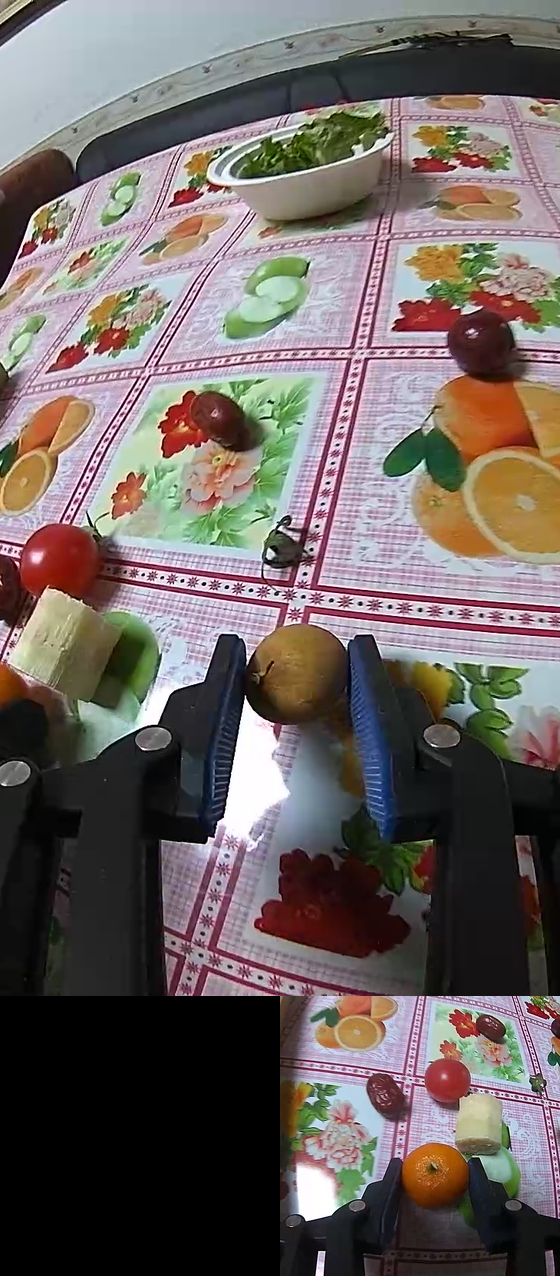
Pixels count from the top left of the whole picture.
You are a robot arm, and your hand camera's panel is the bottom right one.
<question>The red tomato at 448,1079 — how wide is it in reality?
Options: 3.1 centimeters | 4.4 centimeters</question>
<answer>3.1 centimeters</answer>
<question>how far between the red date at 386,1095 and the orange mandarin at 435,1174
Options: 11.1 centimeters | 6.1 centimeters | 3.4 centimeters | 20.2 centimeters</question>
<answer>6.1 centimeters</answer>
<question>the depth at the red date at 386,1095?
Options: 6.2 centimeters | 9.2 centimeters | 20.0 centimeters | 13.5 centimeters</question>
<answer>13.5 centimeters</answer>
